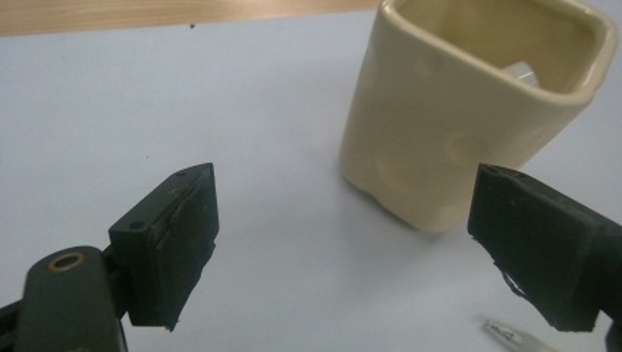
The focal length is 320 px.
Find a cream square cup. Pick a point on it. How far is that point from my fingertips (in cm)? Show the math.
Where the fingertips would meet: at (339, 181), depth ≈ 11.2 cm
Cream square cup: at (448, 115), depth ≈ 12.3 cm
Forward = object depth − fingertip depth = 12.3 − 11.2 = 1.1 cm
Right of the fingertips ≈ 4.3 cm
Down from the fingertips ≈ -2.6 cm
Straight-line distance = √(forward² + right² + down²) = √(1.1² + 4.3² + (-2.6)²) = 5.1 cm
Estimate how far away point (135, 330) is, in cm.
14.9
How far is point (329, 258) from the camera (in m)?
0.178
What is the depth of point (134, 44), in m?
0.265
